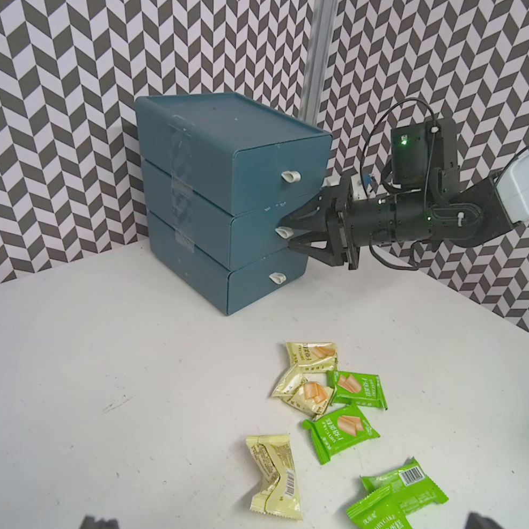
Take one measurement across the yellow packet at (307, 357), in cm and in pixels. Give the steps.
Physical span ≈ 6.5 cm
Opposite edges: (289, 357), (337, 357)
Span in pixels = 337 - 289 = 48 px
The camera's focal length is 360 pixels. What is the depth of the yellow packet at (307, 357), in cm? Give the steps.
Distance = focal length · physical span / span in pixels = 360 · 6.5 / 48 = 48.8 cm
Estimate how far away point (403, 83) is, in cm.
70.1
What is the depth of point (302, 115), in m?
0.851
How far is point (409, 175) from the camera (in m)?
0.422
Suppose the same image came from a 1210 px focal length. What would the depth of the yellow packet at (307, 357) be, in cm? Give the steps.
Distance = focal length · physical span / span in pixels = 1210 · 6.5 / 48 = 163.9 cm
